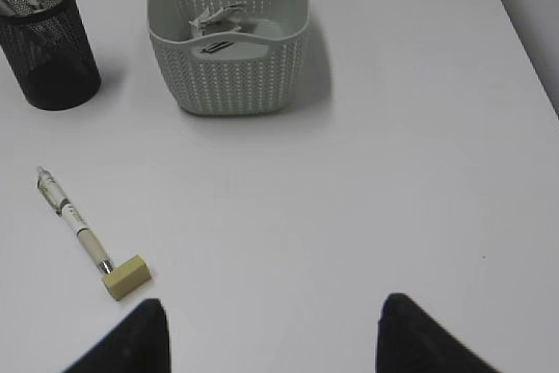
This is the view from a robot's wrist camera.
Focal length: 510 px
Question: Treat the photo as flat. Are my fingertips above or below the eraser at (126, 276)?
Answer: below

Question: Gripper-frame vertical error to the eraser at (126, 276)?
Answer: down 0.110 m

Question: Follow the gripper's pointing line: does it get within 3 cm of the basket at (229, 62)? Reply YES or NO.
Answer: NO

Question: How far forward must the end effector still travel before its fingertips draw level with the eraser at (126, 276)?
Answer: ~0.226 m

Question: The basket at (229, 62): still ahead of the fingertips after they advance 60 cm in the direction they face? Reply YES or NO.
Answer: NO

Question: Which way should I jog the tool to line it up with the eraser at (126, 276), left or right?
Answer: left

